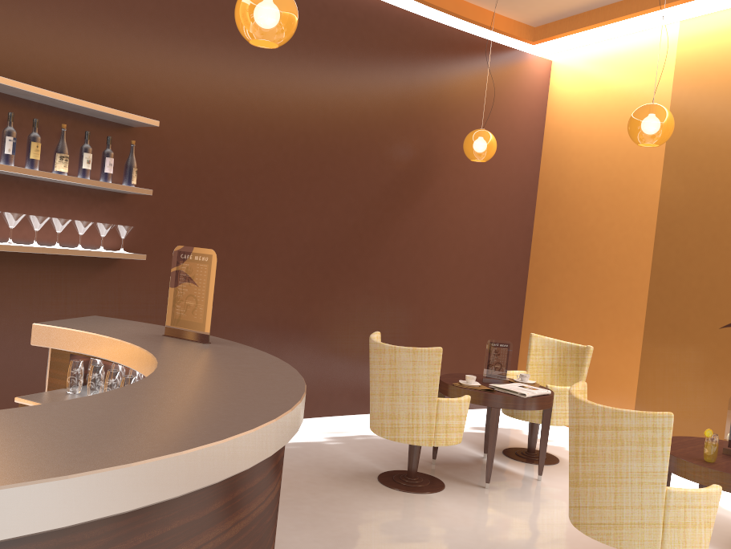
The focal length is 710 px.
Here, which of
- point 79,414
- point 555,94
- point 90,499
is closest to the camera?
point 90,499

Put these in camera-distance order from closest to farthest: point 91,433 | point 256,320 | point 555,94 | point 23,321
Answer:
1. point 91,433
2. point 23,321
3. point 256,320
4. point 555,94

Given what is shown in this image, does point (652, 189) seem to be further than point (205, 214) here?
Yes

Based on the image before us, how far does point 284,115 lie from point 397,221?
1.50 m

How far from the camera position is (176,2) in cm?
491

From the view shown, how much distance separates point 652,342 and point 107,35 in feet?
16.1

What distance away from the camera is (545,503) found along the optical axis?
485 cm

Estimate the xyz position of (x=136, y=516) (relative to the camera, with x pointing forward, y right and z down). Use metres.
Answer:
(1.51, -0.48, 0.51)

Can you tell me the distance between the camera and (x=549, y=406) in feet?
17.0

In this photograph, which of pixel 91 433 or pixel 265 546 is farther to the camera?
pixel 265 546

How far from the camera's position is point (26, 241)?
4209 mm

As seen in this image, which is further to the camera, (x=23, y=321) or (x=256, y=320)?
(x=256, y=320)

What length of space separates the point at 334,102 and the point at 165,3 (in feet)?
5.44

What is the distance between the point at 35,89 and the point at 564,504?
420 cm

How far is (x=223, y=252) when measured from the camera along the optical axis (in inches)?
214

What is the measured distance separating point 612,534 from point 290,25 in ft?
9.10

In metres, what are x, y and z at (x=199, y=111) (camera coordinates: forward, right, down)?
(5.15, -1.20, -1.18)

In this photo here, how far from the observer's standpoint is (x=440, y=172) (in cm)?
683

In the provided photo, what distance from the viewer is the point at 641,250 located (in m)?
6.33

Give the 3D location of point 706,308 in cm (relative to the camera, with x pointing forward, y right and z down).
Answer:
(574, 277, 28)

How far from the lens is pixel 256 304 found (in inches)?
224

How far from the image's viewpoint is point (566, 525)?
4.47m

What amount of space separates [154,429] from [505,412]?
466 centimetres
